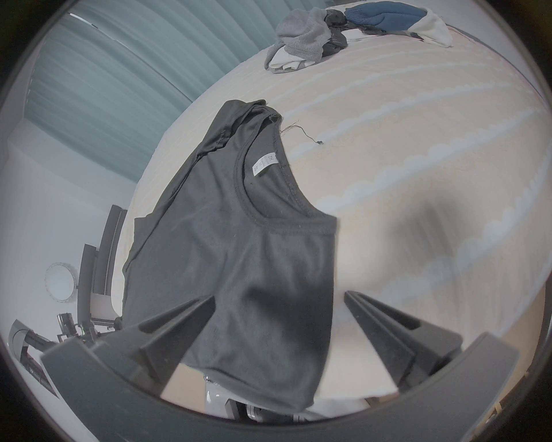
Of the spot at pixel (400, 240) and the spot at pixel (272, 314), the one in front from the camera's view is the spot at pixel (400, 240).
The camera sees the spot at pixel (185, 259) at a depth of eighteen centimetres.
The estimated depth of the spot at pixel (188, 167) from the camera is twenty-seven centimetres.
